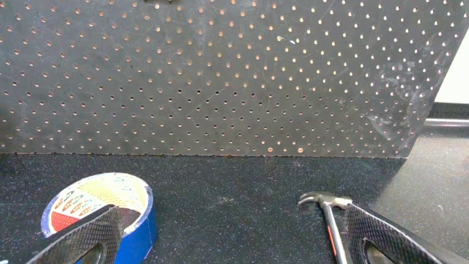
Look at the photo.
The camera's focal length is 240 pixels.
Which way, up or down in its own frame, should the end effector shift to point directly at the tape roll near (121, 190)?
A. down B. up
A
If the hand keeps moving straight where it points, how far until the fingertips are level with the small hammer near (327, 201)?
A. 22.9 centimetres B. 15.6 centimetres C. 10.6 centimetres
B
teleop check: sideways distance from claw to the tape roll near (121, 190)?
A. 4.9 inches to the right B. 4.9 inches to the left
B
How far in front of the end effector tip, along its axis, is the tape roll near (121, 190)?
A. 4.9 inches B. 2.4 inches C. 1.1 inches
A
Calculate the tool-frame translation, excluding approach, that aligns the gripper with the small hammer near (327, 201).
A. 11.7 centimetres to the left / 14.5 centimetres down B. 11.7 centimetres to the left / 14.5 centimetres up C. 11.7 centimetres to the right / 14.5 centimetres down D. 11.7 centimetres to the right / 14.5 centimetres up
C
